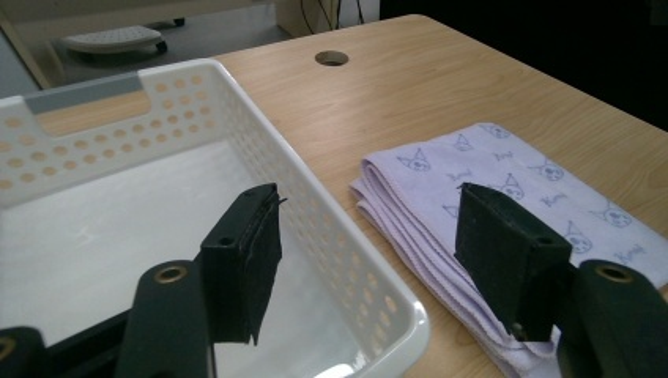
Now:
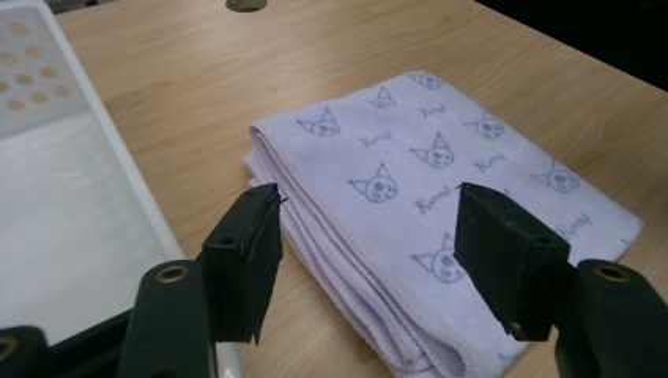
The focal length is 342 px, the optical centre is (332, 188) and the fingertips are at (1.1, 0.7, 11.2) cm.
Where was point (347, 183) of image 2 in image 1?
[441, 208]
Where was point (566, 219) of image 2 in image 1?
[623, 248]
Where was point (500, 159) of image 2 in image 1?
[562, 197]
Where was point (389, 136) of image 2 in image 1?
[470, 173]
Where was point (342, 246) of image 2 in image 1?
[444, 254]
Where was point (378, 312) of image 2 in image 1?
[481, 302]
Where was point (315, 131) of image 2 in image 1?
[412, 166]
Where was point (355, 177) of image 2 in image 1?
[447, 203]
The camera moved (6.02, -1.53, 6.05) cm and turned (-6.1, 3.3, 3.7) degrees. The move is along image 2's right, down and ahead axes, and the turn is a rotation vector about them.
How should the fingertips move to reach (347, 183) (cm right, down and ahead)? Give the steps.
In image 1: (441, 208)
Lens distortion: small
Corrected for the turn = (441, 208) rotated by (6.1, -3.3, -3.7) degrees = (420, 165)
Parallax in x = 420 − 347 = 73 px
Pixels from centre = 420 − 332 = 88 px
Depth = (focal length × move right − pixels from centre × move ahead) / parallax = (342 × 6.02 − 88 × 6.05) / 73 = (2058.84 − 532.4) / 73 = 1526.44 / 73 = 20.9 cm
Right of the camera = (x − centre x) × depth / focal length = (347 − 332) × 20.9 / 342 = 0.9 cm
Down from the camera = (y − centre y) × depth / focal length = (183 − 188) × 20.9 / 342 = -0.3 cm
From the fingertips = (right, down, depth) − fingertips = (0.9, -0.3, 20.9) − (1.1, 0.7, 11.2) = (-0.2, -1.0, 9.7) cm
Between the fingers? no
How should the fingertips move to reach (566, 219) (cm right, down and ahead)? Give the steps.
In image 1: (623, 248)
Lens distortion: small
Corrected for the turn = (623, 248) rotated by (6.1, -3.3, -3.7) degrees = (590, 192)
Parallax in y = 192 − 219 = -27 px
Pixels from centre = 192 − 188 = 4 px
Depth = (focal length × move down − pixels from centre × move ahead) / parallax = (342 × (-1.53) − 4 × 6.05) / (-27) = (-523.26 − 24.2) / (-27) = -547.46 / (-27) = 20.3 cm
Right of the camera = (x − centre x) × depth / focal length = (566 − 332) × 20.3 / 342 = 13.9 cm
Down from the camera = (y − centre y) × depth / focal length = (219 − 188) × 20.3 / 342 = 1.8 cm
From the fingertips = (right, down, depth) − fingertips = (13.9, 1.8, 20.3) − (1.1, 0.7, 11.2) = (12.8, 1.1, 9.1) cm
Between the fingers? no
